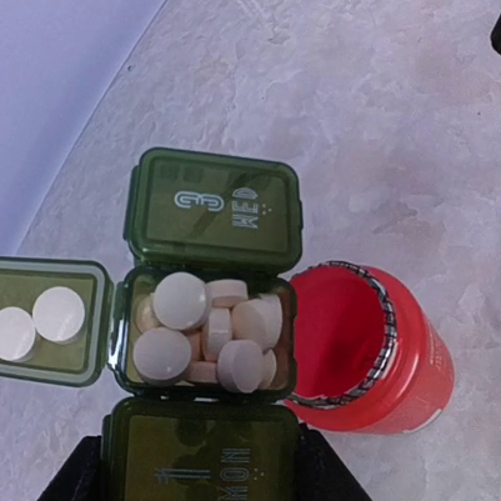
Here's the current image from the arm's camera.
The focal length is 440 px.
what move in the camera's directions, left/right, up/down and forward/back, gets the orange bottle @ x=374, y=360 to where the pill @ x=163, y=352 is? Left: 2.1 in, up: 0.3 in, back: 0.6 in.
Is the pill wider than 0.9 in in width? True or false? False.
